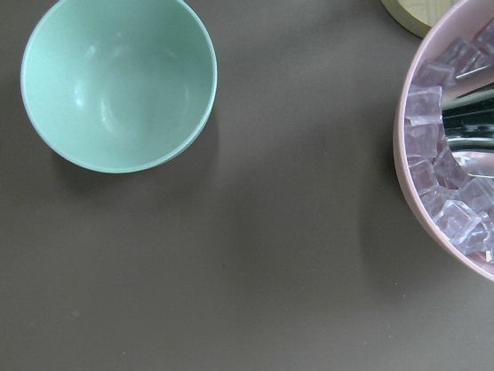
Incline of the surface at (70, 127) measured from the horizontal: 62 deg
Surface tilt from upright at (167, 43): 30 deg
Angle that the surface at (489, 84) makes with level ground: 38 deg
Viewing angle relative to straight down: 7 deg
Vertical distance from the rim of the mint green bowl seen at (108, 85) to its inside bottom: 50 mm
